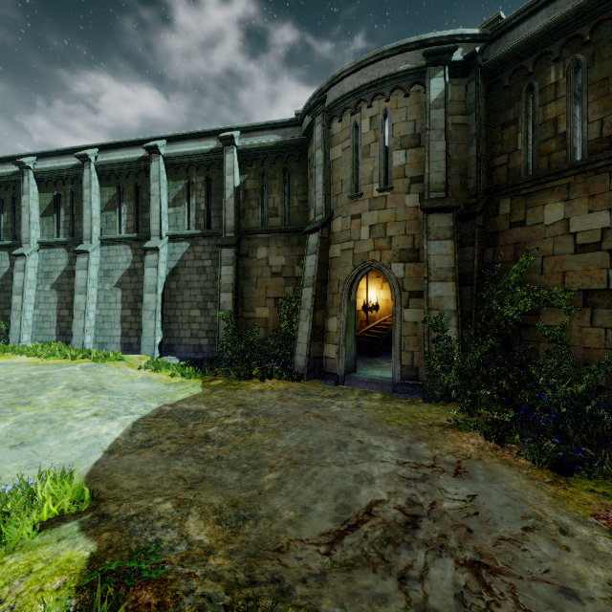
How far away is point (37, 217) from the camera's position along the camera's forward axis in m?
15.7

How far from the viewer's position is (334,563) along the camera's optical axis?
298 cm

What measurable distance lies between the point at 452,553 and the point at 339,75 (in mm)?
12439

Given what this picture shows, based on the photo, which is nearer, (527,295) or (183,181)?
(527,295)

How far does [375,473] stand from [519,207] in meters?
7.94

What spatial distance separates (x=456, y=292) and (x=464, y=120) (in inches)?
207

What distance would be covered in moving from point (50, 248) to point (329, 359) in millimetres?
15410

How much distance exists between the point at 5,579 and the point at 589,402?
9.26m

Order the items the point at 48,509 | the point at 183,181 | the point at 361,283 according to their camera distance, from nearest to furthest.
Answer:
the point at 48,509
the point at 183,181
the point at 361,283

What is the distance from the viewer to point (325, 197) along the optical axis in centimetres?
1090

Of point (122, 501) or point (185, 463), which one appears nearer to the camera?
point (122, 501)

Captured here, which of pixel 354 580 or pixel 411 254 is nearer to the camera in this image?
pixel 354 580

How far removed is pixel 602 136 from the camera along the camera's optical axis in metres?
6.95

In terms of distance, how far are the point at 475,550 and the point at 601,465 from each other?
120 inches

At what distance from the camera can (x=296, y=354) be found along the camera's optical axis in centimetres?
1098

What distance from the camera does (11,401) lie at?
22.0ft

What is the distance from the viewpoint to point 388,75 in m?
9.34

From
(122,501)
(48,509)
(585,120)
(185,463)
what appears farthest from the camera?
(585,120)

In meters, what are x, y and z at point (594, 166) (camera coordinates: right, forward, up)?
(6.57, 6.97, 3.17)

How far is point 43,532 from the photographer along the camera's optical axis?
3033mm

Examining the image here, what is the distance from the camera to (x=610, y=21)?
684 centimetres

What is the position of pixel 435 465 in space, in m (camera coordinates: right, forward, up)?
(2.03, 4.79, -2.49)

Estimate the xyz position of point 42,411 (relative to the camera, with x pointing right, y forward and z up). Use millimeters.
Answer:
(-5209, 6051, -2089)
